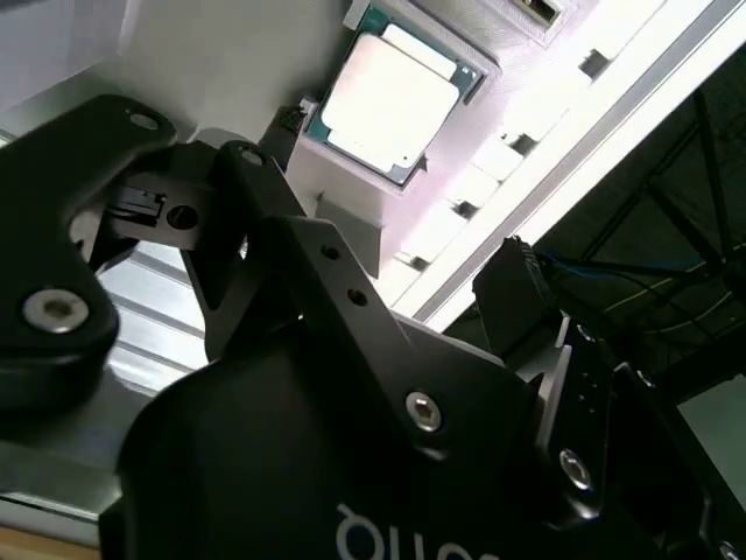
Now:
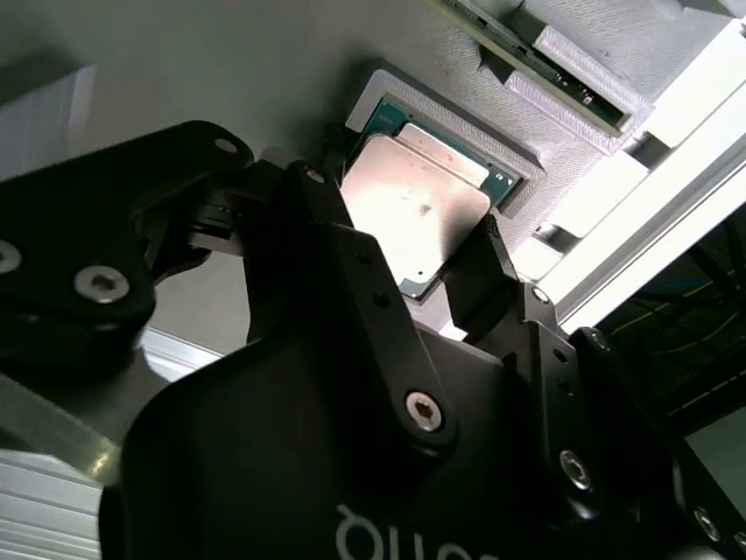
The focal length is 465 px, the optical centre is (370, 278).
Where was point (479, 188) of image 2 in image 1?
[449, 80]
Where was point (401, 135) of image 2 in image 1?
[385, 35]
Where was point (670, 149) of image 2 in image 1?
[609, 61]
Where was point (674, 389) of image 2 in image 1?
[665, 367]
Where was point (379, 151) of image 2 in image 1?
[368, 46]
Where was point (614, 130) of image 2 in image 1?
[548, 24]
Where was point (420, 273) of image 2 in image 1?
[405, 158]
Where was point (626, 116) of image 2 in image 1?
[557, 13]
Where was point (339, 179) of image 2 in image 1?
[336, 71]
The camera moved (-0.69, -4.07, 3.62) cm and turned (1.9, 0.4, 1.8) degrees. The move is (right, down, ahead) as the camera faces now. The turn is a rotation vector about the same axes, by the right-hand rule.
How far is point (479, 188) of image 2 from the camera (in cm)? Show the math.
Same point in image 1: (449, 80)
Lens distortion: small
Corrected for the turn = (449, 80) rotated by (-1.9, -0.4, -1.8) degrees = (439, 96)
Parallax in y = 96 - 188 = -92 px
Pixels from centre = 96 - 278 = -182 px
Depth = (focal length × move down - pixels from centre × move ahead) / parallax = (465 × (-4.07) - (-182) × 3.62) / (-92) = (-1892.55 - (-658.84)) / (-92) = -1233.71 / (-92) = 13.4 cm
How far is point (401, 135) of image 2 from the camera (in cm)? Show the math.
Same point in image 1: (385, 35)
Lens distortion: small
Corrected for the turn = (385, 35) rotated by (-1.9, -0.4, -1.8) degrees = (374, 54)
Parallax in y = 54 - 135 = -81 px
Pixels from centre = 54 - 278 = -224 px
Depth = (focal length × move down - pixels from centre × move ahead) / parallax = (465 × (-4.07) - (-224) × 3.62) / (-81) = (-1892.55 - (-810.88)) / (-81) = -1081.67 / (-81) = 13.4 cm
